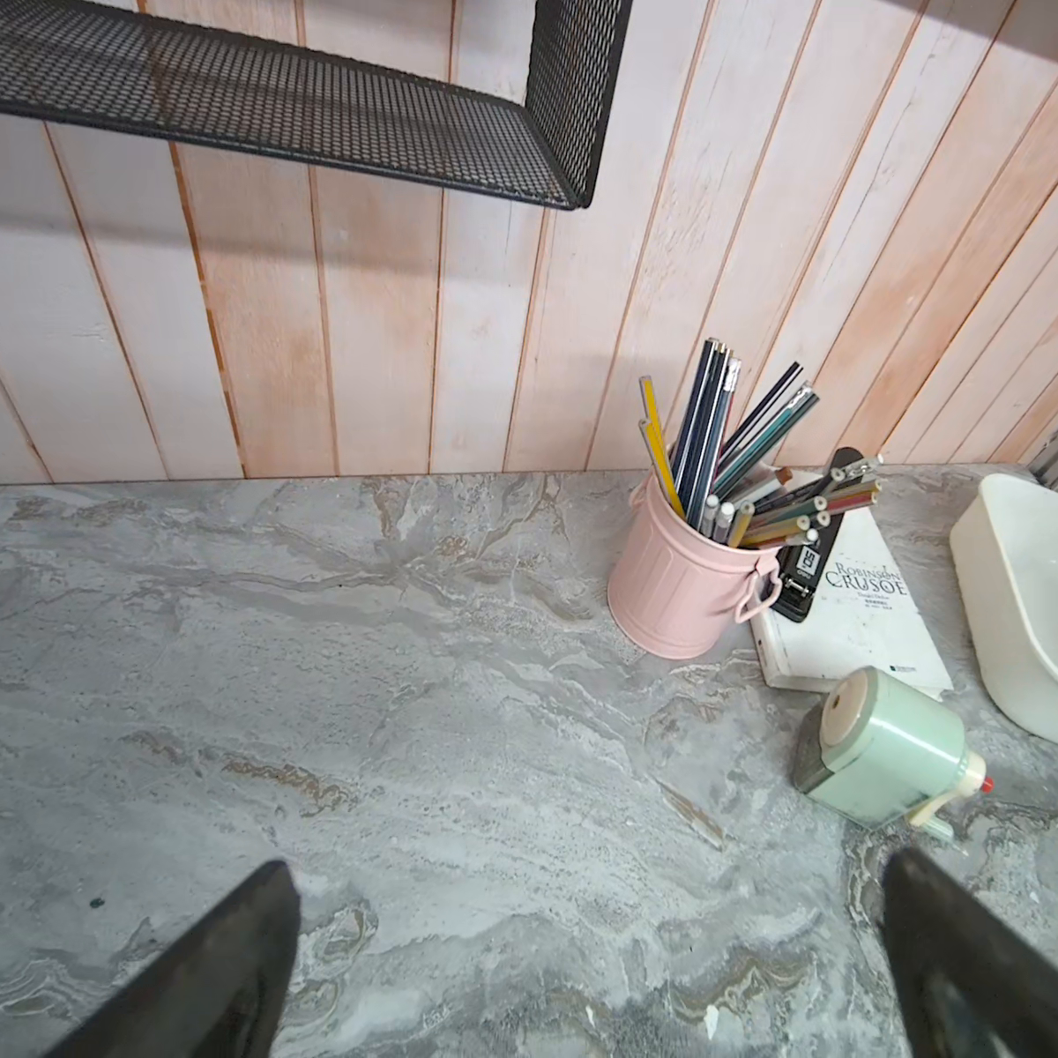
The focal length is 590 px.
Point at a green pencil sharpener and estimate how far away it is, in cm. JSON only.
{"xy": [885, 762], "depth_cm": 32.0}
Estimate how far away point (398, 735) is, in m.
0.339
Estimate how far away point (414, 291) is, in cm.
38.6
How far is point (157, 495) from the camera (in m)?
0.399
